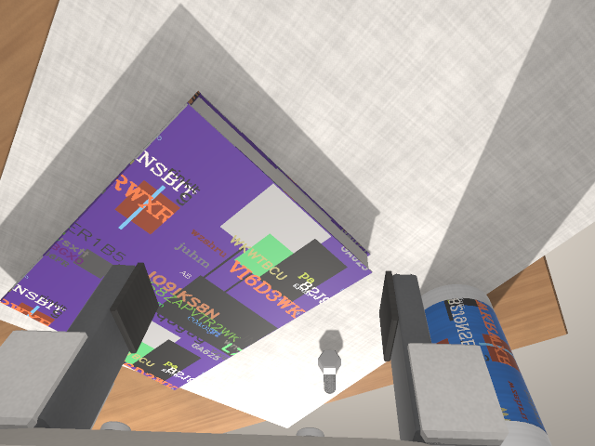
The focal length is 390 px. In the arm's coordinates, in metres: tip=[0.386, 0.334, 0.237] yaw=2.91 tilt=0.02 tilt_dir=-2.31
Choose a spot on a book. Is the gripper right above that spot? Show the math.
Book: at (198, 248)
Going straight down, the gripper lands at: (299, 123)
Offset right in the image: about -0.070 m
Offset up in the image: about -0.083 m
Image right, in the arm's axes = (cos(yaw), sin(yaw)) = (cos(2.91), sin(2.91)) = (-0.973, 0.230)
Image up, in the arm's axes = (-sin(yaw), cos(yaw)) = (-0.230, -0.973)
Move = offset right * image right + offset up * image up = -0.070 * (-0.973, 0.230) + (-0.083) * (-0.230, -0.973) = (0.087, 0.065) m
Target = tip + move = (0.386, 0.334) + (0.087, 0.065) = (0.473, 0.399) m
Length of the move = sqrt(0.087^2 + 0.065^2) = 0.109 m
Lined up (within 0.02 m)? 0.109 >= 0.02, so no
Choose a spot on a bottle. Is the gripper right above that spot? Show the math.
Bottle: at (482, 327)
Going straight down, the gripper lands at: (299, 123)
Offset right in the image: about 0.133 m
Offset up in the image: about -0.131 m
Image right, in the arm's axes = (cos(yaw), sin(yaw)) = (cos(2.91), sin(2.91)) = (-0.973, 0.230)
Image up, in the arm's axes = (-sin(yaw), cos(yaw)) = (-0.230, -0.973)
Move = offset right * image right + offset up * image up = 0.133 * (-0.973, 0.230) + (-0.131) * (-0.230, -0.973) = (-0.099, 0.158) m
Target = tip + move = (0.386, 0.334) + (-0.099, 0.158) = (0.287, 0.492) m
Length of the move = sqrt((-0.099)^2 + 0.158^2) = 0.186 m
Lined up (within 0.02 m)? 0.186 >= 0.02, so no
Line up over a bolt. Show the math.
Bolt: at (329, 369)
Going straight down, the gripper lands at: (299, 123)
Offset right in the image: about 0.024 m
Offset up in the image: about -0.224 m
Image right, in the arm's axes = (cos(yaw), sin(yaw)) = (cos(2.91), sin(2.91)) = (-0.973, 0.230)
Image up, in the arm's axes = (-sin(yaw), cos(yaw)) = (-0.230, -0.973)
Move = offset right * image right + offset up * image up = 0.024 * (-0.973, 0.230) + (-0.224) * (-0.230, -0.973) = (0.028, 0.223) m
Target = tip + move = (0.386, 0.334) + (0.028, 0.223) = (0.414, 0.557) m
Length of the move = sqrt(0.028^2 + 0.223^2) = 0.225 m
Lined up before moving (within 0.02 m)? 0.225 >= 0.02, so no
